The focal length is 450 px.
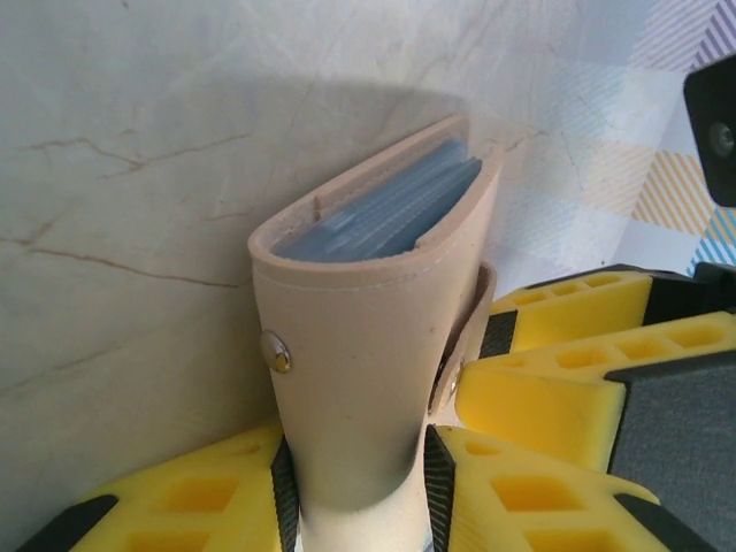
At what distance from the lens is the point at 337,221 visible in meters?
0.075

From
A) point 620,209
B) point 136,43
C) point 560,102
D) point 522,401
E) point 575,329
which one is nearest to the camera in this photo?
point 136,43

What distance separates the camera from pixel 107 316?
5.7cm

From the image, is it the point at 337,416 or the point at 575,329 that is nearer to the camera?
the point at 337,416

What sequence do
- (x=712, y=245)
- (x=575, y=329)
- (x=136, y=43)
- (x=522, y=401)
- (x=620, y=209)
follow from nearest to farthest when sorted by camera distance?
(x=136, y=43) < (x=522, y=401) < (x=575, y=329) < (x=620, y=209) < (x=712, y=245)

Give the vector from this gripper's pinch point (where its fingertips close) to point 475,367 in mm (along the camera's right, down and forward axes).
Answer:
(27, -13, 19)

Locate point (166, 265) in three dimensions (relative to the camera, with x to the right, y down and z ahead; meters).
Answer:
(-0.026, -0.002, 0.061)

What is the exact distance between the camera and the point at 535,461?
7.2 centimetres

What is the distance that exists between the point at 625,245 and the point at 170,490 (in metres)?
0.645

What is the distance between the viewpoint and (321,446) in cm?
7.6

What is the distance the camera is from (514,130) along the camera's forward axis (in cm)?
14.2

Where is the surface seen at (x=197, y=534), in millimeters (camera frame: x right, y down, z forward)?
(-21, 33, 57)

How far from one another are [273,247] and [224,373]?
2.6 cm

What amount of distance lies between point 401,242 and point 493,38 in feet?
0.216

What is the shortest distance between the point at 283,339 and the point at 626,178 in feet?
1.313

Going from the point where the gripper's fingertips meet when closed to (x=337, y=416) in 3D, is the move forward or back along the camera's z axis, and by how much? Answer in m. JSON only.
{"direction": "back", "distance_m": 0.022}

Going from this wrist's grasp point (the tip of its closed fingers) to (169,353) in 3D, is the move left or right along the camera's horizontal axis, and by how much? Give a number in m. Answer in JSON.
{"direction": "left", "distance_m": 0.029}

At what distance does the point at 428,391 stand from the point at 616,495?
0.106 ft

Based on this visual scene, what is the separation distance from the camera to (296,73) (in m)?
0.066

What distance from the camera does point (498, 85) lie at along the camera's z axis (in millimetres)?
122

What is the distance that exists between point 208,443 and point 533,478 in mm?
55

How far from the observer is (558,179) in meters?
0.206

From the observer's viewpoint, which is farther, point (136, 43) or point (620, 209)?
point (620, 209)

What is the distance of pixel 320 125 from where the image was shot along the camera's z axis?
0.074 m

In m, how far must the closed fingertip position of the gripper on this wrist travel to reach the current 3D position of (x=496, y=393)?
0.034

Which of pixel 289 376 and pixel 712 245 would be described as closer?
pixel 289 376

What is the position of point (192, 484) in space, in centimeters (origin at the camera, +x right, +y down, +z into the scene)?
(-2.6, 3.2, 6.9)
